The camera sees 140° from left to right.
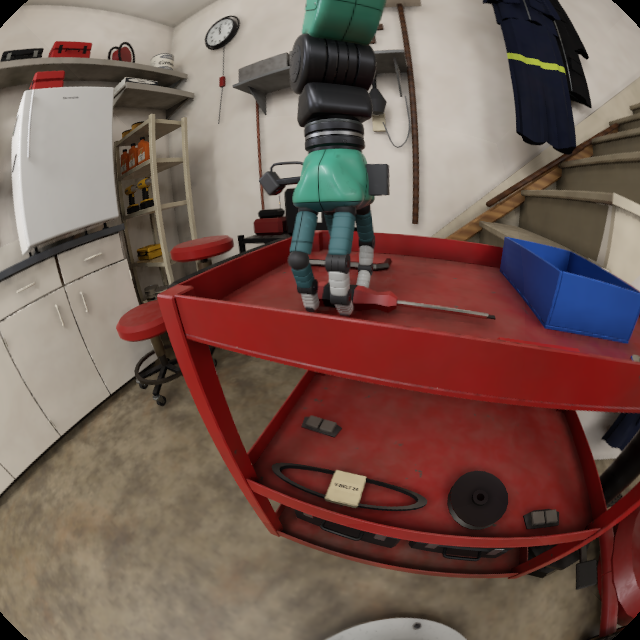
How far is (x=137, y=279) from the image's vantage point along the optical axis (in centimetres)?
163.5

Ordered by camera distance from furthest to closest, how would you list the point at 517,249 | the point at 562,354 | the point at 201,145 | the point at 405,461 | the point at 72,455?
the point at 201,145 > the point at 72,455 > the point at 405,461 > the point at 517,249 > the point at 562,354

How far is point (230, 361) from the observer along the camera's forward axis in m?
1.523

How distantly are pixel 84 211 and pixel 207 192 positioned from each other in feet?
3.566

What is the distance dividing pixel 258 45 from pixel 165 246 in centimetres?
156.9

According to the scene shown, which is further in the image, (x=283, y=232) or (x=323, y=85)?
(x=283, y=232)

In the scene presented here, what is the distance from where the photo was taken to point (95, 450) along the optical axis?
82.5 centimetres

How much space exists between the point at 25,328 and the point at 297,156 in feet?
5.749

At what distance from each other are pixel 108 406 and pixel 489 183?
2462 mm

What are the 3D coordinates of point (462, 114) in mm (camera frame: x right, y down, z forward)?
(757, -1091, 935)

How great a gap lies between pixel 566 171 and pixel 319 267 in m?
1.424

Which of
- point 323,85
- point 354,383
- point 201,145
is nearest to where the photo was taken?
point 323,85

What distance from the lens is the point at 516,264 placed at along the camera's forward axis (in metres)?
0.328

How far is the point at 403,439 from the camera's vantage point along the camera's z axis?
0.498 metres

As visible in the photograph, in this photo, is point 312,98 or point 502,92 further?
point 502,92

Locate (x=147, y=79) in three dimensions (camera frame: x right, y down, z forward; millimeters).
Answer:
(-1368, -1908, 1098)

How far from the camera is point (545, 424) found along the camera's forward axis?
1.465ft

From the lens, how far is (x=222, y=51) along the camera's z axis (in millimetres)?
1118

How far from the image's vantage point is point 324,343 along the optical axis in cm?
18.4

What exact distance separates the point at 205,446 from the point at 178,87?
266.0 cm

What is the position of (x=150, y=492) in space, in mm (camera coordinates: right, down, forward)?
(-664, 676, 712)

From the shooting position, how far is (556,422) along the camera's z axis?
1.443 ft

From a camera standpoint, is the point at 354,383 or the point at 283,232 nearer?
the point at 354,383
